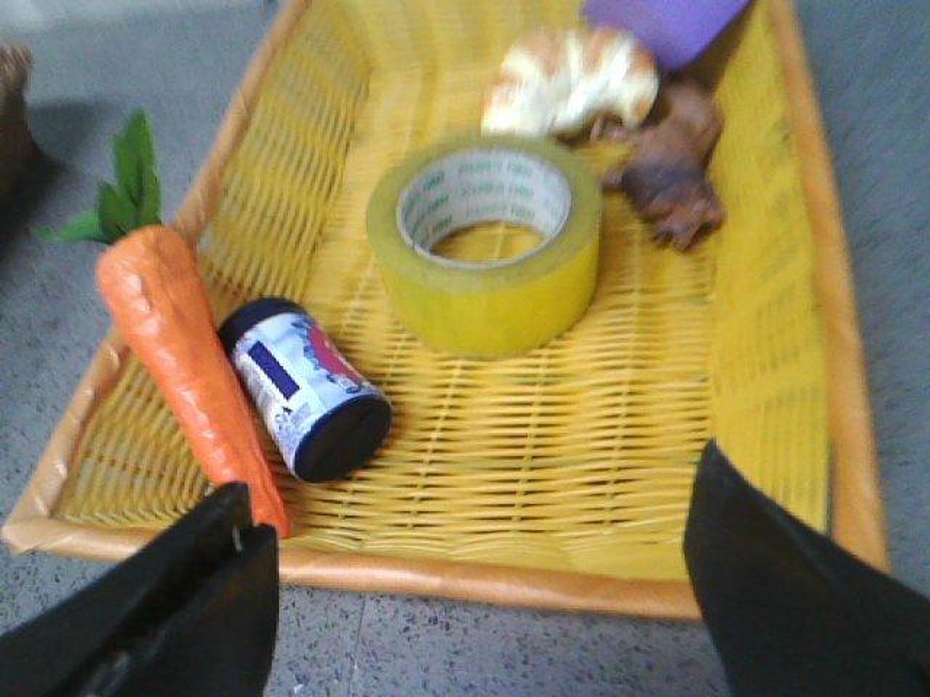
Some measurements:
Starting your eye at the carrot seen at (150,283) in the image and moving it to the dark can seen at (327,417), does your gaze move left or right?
right
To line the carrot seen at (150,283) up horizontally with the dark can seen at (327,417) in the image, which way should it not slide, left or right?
left
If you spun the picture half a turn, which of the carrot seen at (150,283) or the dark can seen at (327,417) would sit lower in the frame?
the carrot
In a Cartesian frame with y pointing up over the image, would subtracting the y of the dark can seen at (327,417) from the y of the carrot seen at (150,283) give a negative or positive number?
positive
